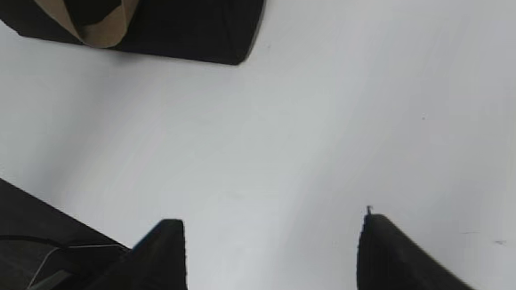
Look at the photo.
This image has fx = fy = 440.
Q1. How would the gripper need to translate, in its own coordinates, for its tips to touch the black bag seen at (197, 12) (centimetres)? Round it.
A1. left by 6 centimetres, up by 4 centimetres, forward by 29 centimetres

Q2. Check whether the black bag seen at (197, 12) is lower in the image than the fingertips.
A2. no

